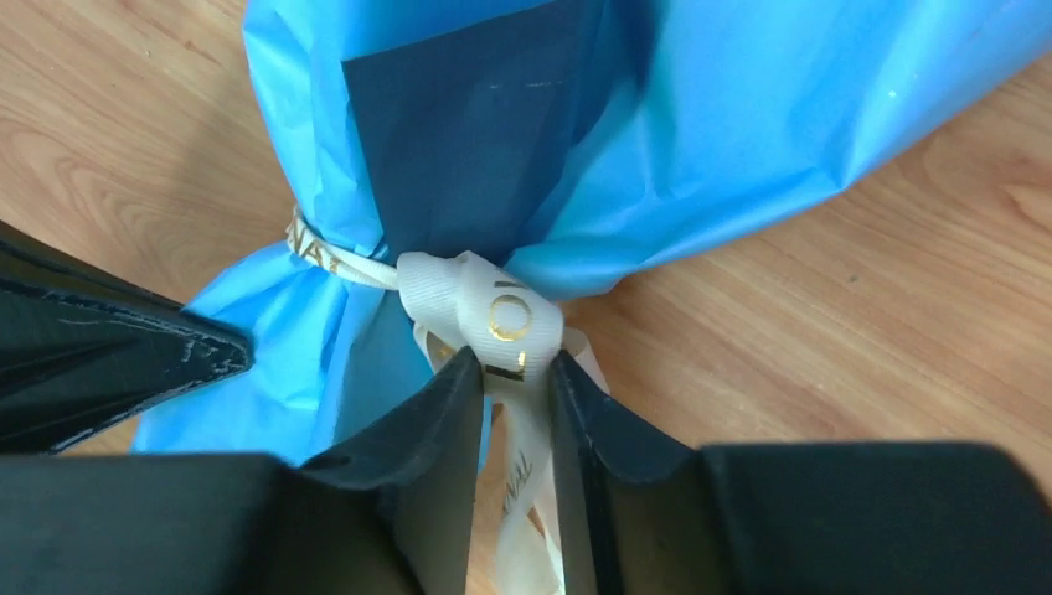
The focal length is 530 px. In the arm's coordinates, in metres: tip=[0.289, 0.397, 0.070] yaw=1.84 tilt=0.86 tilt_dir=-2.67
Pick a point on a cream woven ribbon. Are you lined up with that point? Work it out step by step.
Cream woven ribbon: pixel (490, 310)
Where the gripper would land, going straight down: (538, 336)
Offset right in the picture ≈ 0.004 m
Offset up in the picture ≈ 0.014 m
Picture right, in the arm's axes = (cos(yaw), sin(yaw)) = (cos(1.84), sin(1.84)) = (-0.266, 0.964)
Picture up, in the arm's axes = (-sin(yaw), cos(yaw)) = (-0.964, -0.266)
Move = offset right × picture right + offset up × picture up = 0.004 × (-0.266, 0.964) + 0.014 × (-0.964, -0.266) = (-0.015, 0.000) m
Goal = tip + move = (0.289, 0.397) + (-0.015, 0.000) = (0.274, 0.397) m
Length of the move = √((-0.015)² + 0.000²) = 0.015 m
Lined up (within 0.02 m)? 0.015 < 0.02, so yes
